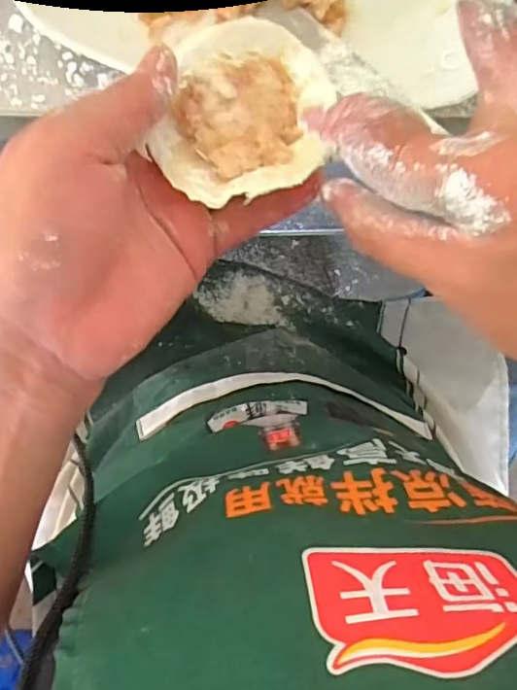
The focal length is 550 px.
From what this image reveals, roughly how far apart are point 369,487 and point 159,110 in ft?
0.55

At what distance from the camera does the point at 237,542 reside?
0.645 feet

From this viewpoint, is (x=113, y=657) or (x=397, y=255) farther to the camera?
(x=397, y=255)

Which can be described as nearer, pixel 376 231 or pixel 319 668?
pixel 319 668

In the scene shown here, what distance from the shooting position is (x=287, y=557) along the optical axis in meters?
0.19

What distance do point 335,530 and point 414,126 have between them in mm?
141

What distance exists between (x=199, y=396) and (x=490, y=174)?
0.931 feet

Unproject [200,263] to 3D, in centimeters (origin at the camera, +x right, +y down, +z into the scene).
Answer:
(-2.3, -3.2, 21.7)

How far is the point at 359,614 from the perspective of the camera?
170 millimetres

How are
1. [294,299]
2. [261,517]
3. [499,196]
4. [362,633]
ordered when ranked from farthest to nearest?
[294,299] → [261,517] → [362,633] → [499,196]

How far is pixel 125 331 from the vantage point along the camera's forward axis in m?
0.19

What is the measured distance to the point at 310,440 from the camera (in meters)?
0.29

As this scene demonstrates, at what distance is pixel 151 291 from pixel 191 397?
0.677 feet

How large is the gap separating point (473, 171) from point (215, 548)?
0.484 feet

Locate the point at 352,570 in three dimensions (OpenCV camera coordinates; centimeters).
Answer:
(3.1, 7.5, 18.4)

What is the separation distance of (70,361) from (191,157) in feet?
0.29

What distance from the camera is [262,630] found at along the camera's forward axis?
165 mm

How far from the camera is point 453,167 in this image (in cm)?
15.1

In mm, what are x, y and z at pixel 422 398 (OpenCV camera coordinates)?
(153, 50, 516)

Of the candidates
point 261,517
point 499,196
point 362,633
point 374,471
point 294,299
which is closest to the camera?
point 499,196

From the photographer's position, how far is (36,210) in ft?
0.52

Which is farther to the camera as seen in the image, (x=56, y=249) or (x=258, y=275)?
(x=258, y=275)

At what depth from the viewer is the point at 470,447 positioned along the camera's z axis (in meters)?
0.49
